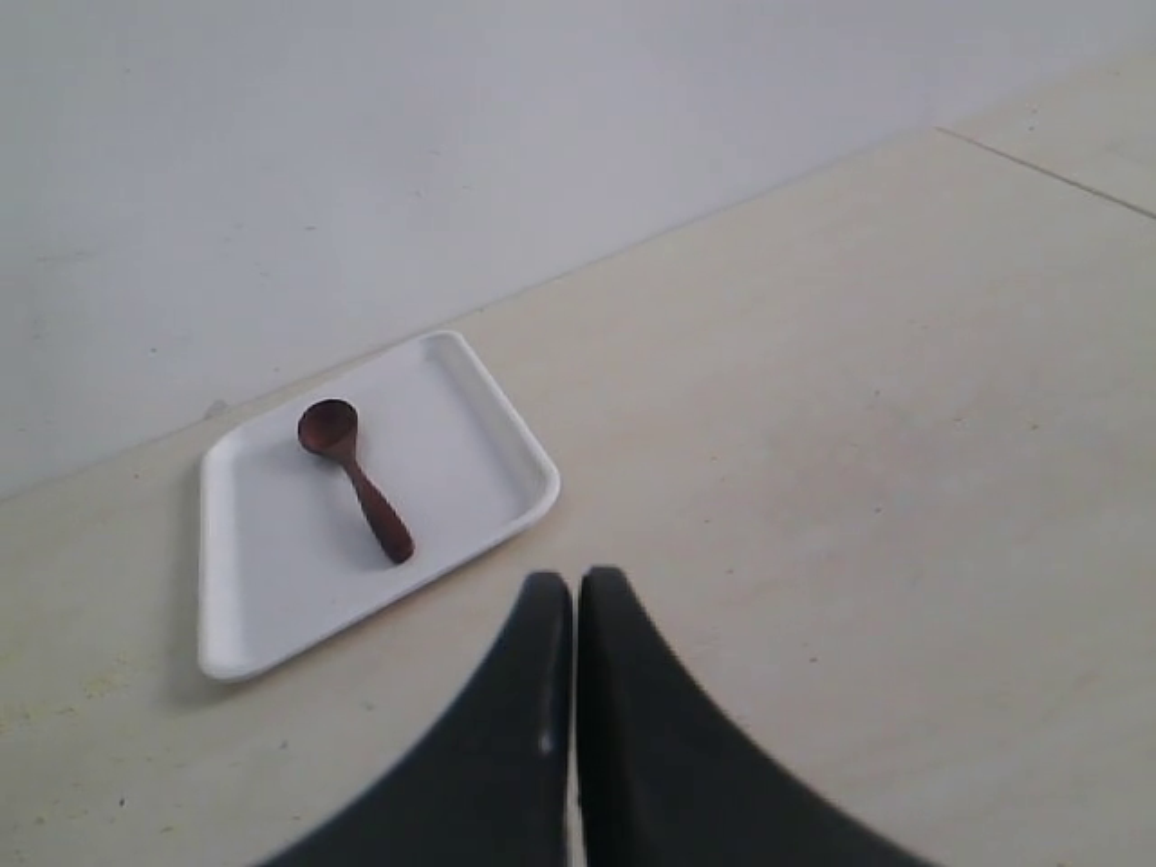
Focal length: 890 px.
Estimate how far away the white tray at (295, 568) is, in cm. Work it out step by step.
True span ~ 19.7 cm
Edge pixels: (201, 575), (514, 409)
Span in pixels = sqrt((514 - 201)**2 + (575 - 409)**2) = 354 px
Distance from the camera = focal length * true span / span in pixels = 890 * 19.7 / 354 = 49.5 cm
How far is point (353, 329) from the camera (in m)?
0.68
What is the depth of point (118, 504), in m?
0.61
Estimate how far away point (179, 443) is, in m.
0.67
